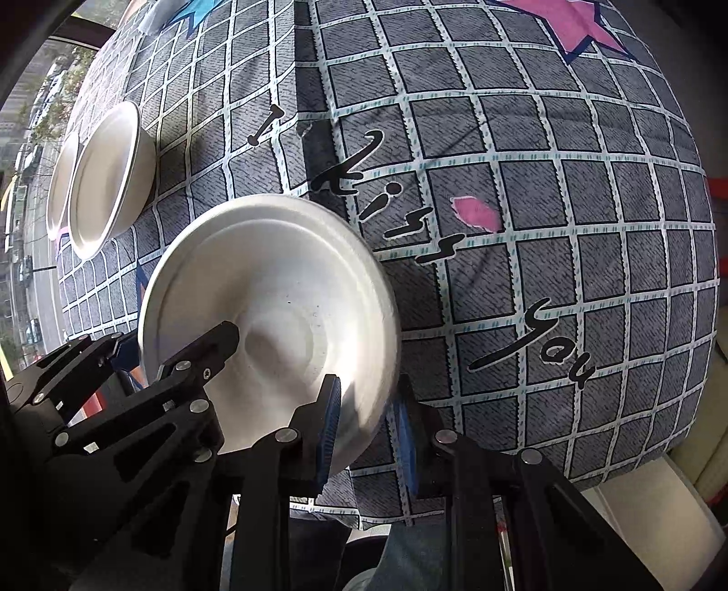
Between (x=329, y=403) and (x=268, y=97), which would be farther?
(x=268, y=97)

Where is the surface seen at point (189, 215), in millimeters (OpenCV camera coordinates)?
(-130, -70, 169)

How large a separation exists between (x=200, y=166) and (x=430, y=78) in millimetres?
167

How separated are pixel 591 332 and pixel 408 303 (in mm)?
113

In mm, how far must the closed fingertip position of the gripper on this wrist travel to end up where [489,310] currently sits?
74

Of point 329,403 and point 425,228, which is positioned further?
point 425,228

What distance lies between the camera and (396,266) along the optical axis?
14.2cm

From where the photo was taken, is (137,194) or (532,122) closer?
(532,122)

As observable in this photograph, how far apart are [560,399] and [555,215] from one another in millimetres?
109

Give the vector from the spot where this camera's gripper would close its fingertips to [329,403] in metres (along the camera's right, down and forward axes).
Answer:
(-0.014, -0.003, -0.032)

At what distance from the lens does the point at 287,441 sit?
0.240 feet

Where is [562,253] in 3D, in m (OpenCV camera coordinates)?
(0.106, -0.030, 0.122)

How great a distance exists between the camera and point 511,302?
134mm

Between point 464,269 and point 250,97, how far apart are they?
180 mm

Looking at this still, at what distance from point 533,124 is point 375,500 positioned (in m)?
0.26

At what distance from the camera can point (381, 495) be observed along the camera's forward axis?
0.17m

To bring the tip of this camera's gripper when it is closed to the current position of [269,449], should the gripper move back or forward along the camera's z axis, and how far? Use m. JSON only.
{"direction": "back", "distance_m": 0.060}

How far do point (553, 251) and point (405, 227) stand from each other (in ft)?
0.27

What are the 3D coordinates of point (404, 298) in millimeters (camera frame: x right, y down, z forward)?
(20, -6, 144)

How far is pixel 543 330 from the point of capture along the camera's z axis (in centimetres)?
13.2

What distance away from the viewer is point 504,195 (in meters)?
0.12

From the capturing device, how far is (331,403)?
0.325 ft

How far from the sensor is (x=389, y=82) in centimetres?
12.2

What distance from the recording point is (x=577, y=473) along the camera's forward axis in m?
0.14

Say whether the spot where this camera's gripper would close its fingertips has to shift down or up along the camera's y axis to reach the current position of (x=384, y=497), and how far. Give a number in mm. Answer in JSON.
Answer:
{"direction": "down", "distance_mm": 97}
